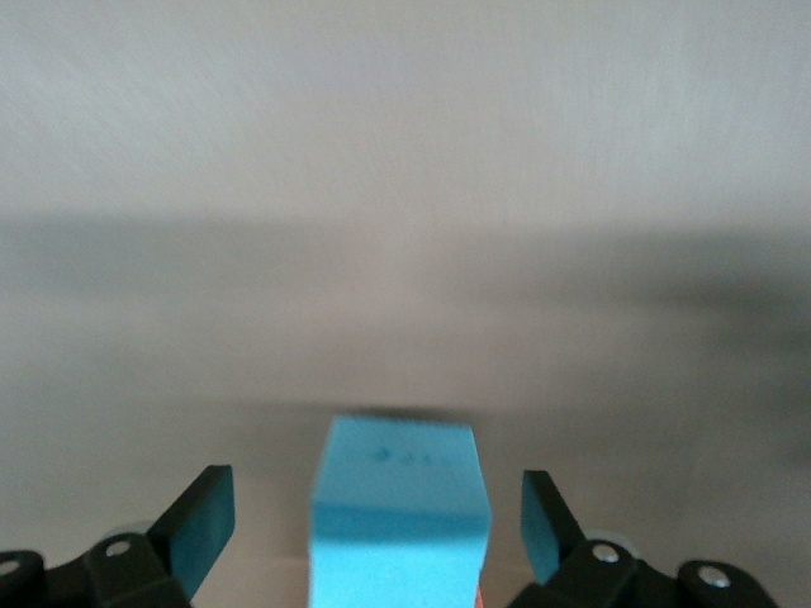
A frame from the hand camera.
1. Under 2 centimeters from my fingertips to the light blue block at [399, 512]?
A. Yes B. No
A
